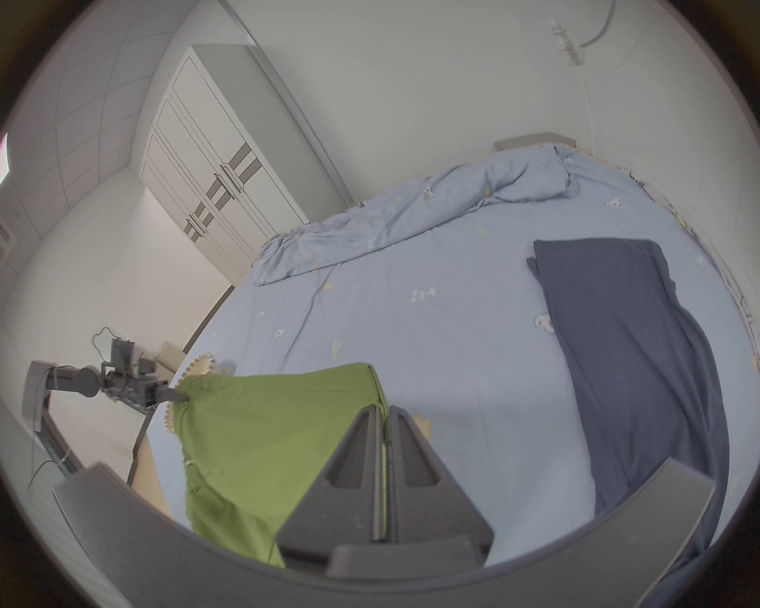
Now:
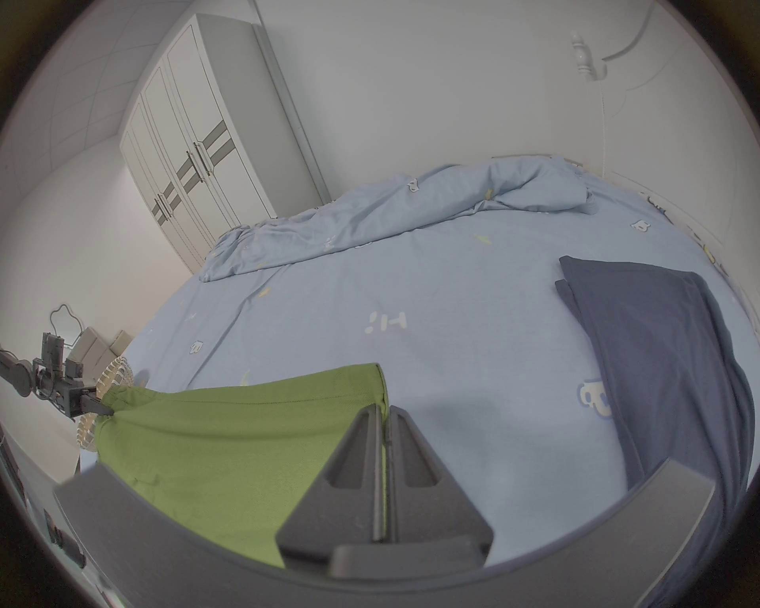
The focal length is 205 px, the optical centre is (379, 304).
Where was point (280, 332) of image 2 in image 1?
[353, 309]
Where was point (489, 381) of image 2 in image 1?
[483, 317]
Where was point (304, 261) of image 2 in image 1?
[352, 260]
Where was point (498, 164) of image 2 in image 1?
[493, 165]
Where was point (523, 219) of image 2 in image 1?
[515, 211]
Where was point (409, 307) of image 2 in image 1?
[436, 283]
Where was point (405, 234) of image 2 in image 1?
[427, 232]
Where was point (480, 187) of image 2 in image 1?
[480, 188]
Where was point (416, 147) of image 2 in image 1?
[424, 142]
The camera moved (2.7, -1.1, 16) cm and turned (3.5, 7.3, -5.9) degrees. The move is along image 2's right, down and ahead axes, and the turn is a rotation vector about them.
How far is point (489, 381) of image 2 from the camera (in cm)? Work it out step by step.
In image 1: (483, 317)
Lens distortion: too large to triangulate
Depth by eye ≈ 15.1 cm
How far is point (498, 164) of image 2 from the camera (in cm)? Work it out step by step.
In image 1: (493, 165)
Lens distortion: too large to triangulate
Depth by eye ≈ 37.6 cm
